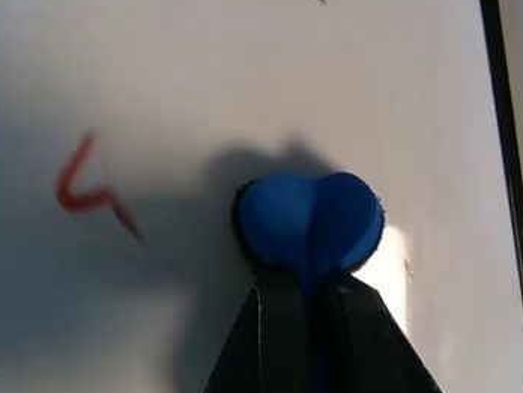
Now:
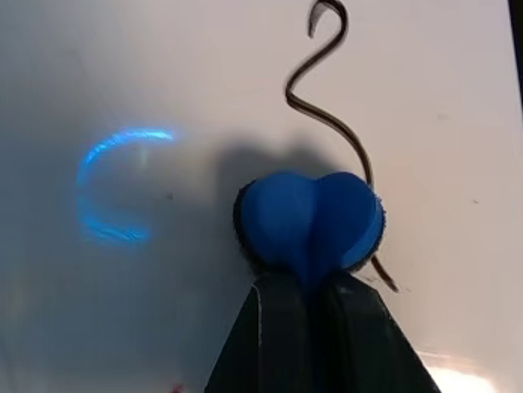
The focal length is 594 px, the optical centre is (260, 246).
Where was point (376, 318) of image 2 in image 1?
on the gripper
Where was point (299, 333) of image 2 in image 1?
on the gripper
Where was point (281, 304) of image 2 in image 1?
on the gripper
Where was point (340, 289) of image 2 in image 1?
on the gripper
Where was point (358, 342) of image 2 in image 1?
on the gripper
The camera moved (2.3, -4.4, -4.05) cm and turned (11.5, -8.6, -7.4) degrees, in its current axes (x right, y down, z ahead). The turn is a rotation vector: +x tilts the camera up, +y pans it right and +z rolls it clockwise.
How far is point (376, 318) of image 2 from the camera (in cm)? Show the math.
Same point in image 1: it moves with the camera, so can't triangulate
Depth by eye: about 9.9 cm
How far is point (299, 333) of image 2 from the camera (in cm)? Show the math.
Same point in image 1: it moves with the camera, so can't triangulate
Depth by eye: about 9.5 cm
